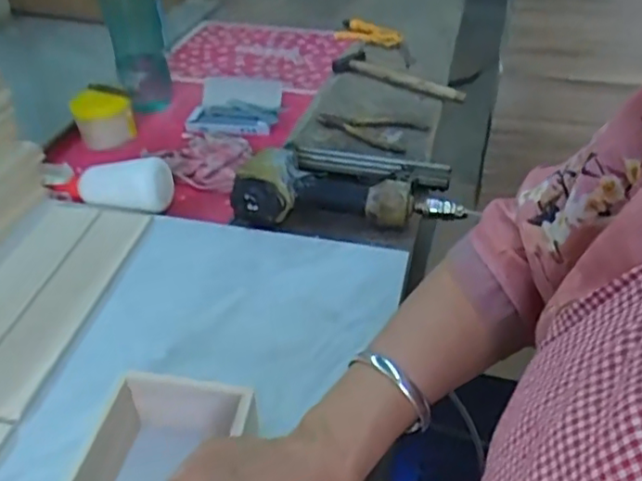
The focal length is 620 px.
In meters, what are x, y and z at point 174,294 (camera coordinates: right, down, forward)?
(-0.140, 0.052, 0.590)

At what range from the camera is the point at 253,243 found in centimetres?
65.0

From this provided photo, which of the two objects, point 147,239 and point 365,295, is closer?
point 365,295

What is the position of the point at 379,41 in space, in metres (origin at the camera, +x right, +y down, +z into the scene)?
(0.110, -0.372, 1.150)

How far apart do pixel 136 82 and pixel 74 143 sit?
224 millimetres

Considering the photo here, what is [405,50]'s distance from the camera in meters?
1.113

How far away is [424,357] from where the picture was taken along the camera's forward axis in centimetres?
39.3

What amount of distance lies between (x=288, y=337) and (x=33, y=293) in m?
0.260

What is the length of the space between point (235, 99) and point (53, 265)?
41.1 cm

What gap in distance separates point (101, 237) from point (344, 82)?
52.1cm

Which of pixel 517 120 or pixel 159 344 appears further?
pixel 517 120

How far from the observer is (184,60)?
1.120 meters

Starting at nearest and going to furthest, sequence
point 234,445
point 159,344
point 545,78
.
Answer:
point 234,445
point 159,344
point 545,78

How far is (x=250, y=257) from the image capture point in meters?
0.634

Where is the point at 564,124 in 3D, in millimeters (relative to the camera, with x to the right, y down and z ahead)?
(411, -196, 1039)

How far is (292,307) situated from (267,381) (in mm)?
87

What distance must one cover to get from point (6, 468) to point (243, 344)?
0.200 m

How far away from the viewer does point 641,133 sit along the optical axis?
0.986 ft

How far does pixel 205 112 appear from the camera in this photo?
929 mm

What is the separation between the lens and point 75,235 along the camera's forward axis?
0.667 m

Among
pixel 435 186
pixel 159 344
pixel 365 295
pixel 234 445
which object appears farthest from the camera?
pixel 435 186

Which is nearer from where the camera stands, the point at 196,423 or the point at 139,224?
the point at 196,423

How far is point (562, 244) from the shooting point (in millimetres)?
350
